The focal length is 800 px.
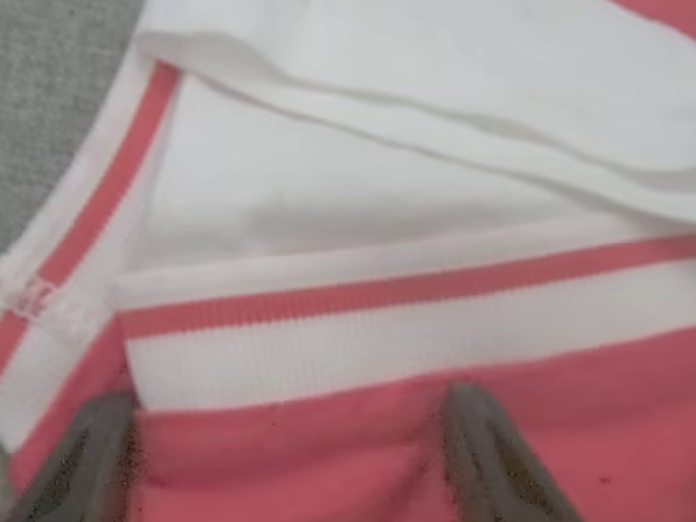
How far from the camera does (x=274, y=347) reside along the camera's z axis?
102 millimetres

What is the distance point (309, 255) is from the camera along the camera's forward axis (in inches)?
4.23

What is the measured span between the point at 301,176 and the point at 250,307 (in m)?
0.02

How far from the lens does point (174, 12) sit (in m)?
0.11

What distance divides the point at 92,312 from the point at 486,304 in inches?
2.08

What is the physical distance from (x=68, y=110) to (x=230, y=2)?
0.087 ft

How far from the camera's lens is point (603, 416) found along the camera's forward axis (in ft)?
0.38

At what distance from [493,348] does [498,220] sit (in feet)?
0.06

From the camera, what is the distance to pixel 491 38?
0.409 ft

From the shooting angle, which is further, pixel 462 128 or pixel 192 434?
pixel 462 128

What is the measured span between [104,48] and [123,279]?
3.7cm

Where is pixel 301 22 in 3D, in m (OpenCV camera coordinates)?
(-0.007, -0.033, 0.116)

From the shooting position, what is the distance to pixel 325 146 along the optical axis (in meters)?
0.11

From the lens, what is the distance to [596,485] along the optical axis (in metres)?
0.11

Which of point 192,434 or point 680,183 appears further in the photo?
point 680,183

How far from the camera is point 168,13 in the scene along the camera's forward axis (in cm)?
11.0

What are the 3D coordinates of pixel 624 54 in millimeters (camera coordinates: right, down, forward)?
(43, -32, 131)

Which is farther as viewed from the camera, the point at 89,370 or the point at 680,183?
the point at 680,183

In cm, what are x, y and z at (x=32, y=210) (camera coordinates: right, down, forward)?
(-4.1, -0.7, 10.2)

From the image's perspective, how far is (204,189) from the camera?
0.340 ft

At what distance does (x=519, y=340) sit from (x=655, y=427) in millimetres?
25
